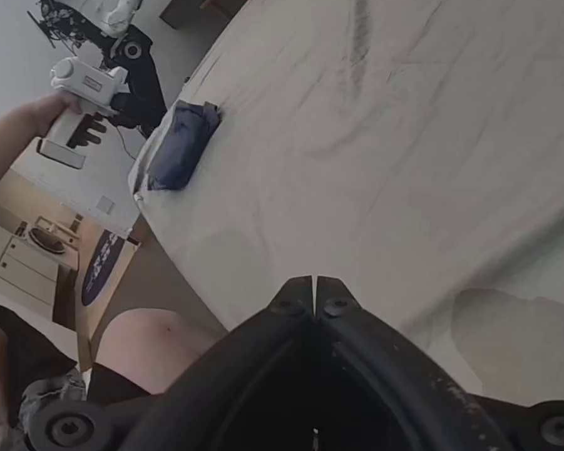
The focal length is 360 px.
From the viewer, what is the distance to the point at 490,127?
20.4cm

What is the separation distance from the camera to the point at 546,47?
183mm

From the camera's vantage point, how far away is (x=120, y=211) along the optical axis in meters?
2.229

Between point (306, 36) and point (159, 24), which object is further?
point (159, 24)

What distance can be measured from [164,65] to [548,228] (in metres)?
2.415

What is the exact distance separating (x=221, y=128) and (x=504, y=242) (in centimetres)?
51.7

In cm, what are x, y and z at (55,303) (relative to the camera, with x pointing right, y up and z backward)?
(-212.6, -85.9, -297.6)

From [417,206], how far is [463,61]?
13.4 centimetres

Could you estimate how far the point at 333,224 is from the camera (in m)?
0.286

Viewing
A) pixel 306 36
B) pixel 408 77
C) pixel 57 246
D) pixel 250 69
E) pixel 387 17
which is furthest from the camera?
pixel 57 246

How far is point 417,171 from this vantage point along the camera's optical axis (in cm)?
24.1

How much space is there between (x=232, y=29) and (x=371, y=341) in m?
1.134

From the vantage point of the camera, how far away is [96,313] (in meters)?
2.510

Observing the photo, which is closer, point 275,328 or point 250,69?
point 275,328

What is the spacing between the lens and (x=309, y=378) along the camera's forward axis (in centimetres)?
9.2

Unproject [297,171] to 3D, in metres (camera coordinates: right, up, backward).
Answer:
(0.015, 0.055, -0.360)

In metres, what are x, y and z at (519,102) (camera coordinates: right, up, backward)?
(0.159, 0.074, -0.191)

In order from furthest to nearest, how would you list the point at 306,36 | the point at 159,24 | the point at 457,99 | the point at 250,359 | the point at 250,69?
the point at 159,24 → the point at 250,69 → the point at 306,36 → the point at 457,99 → the point at 250,359

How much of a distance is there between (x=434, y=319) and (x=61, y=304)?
3.827 metres

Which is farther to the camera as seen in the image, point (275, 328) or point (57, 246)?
point (57, 246)

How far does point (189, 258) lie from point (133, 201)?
78.44 inches

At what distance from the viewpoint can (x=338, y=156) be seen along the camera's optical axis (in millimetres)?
318

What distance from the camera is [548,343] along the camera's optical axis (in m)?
0.134
